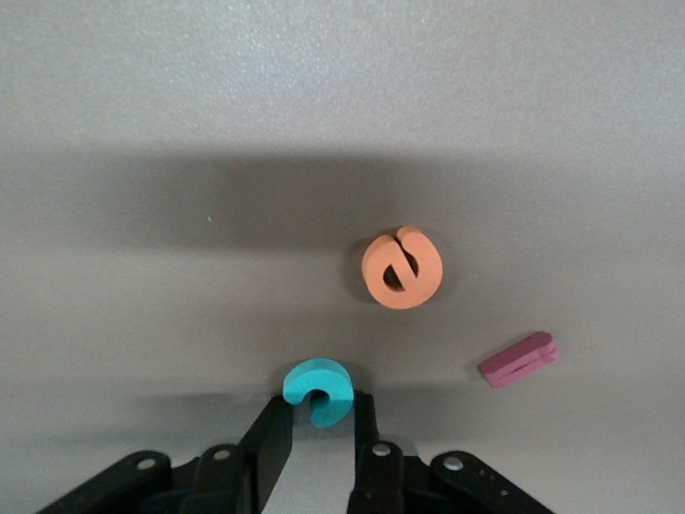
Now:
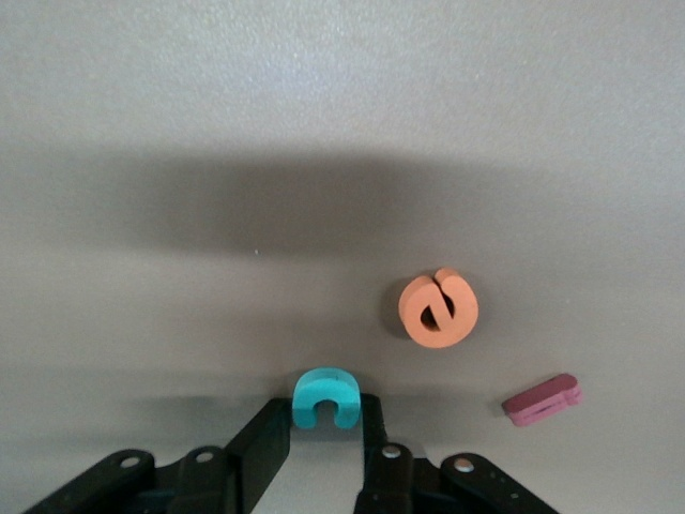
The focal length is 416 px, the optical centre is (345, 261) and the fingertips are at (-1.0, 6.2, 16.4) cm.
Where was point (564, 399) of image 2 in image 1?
[540, 357]
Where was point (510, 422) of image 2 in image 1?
[486, 384]
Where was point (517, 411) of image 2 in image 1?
[493, 372]
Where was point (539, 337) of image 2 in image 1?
[510, 295]
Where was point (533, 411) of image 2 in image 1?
[509, 371]
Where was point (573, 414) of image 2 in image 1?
[549, 372]
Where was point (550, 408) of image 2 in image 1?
[526, 367]
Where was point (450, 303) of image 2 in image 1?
[413, 261]
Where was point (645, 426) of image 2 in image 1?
[625, 383]
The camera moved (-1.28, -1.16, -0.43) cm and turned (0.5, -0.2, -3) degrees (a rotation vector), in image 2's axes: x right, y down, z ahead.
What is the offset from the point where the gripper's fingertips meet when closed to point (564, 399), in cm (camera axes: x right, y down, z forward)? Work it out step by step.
Same point in image 1: (540, 357)
Lens distortion: small
Corrected for the turn = (540, 357) rotated by (-0.5, 0.2, 3) degrees = (537, 371)
Shift in y = 371 - 399 = -28 px
Pixels from centre = 371 - 261 = 110 px
Depth = (focal length * move down - pixels from centre * move ahead) / shift = (416 * (-1.16) - 110 * (-0.43)) / (-28) = (-482.56 - (-47.3)) / (-28) = -435.26 / (-28) = 15.5 cm
Right of the camera = (x - centre x) * depth / focal length = (564 - 345) * 15.5 / 416 = 8.2 cm
Down from the camera = (y - centre y) * depth / focal length = (399 - 261) * 15.5 / 416 = 5.1 cm
From the fingertips = (right, down, depth) - fingertips = (8.2, 5.1, 15.5) - (-1.0, 6.2, 16.4) = (9.2, -1.1, -0.9) cm
If I closed now, would that point be between the fingertips? no
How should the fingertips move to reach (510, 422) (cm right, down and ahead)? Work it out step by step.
Same point in image 1: (486, 384)
Lens distortion: small
Corrected for the turn = (486, 384) rotated by (-0.5, 0.2, 3) degrees = (481, 395)
Shift in x = 481 - 510 = -29 px
Pixels from centre = 481 - 345 = 136 px
Depth = (focal length * move right - pixels from centre * move ahead) / shift = (416 * (-1.28) - 136 * (-0.43)) / (-29) = (-532.48 - (-58.48)) / (-29) = -474 / (-29) = 16.3 cm
Right of the camera = (x - centre x) * depth / focal length = (510 - 345) * 16.3 / 416 = 6.5 cm
Down from the camera = (y - centre y) * depth / focal length = (422 - 261) * 16.3 / 416 = 6.3 cm
From the fingertips = (right, down, depth) - fingertips = (6.5, 6.3, 16.3) - (-1.0, 6.2, 16.4) = (7.5, 0.1, -0.1) cm
If I closed now, would that point be between the fingertips? no
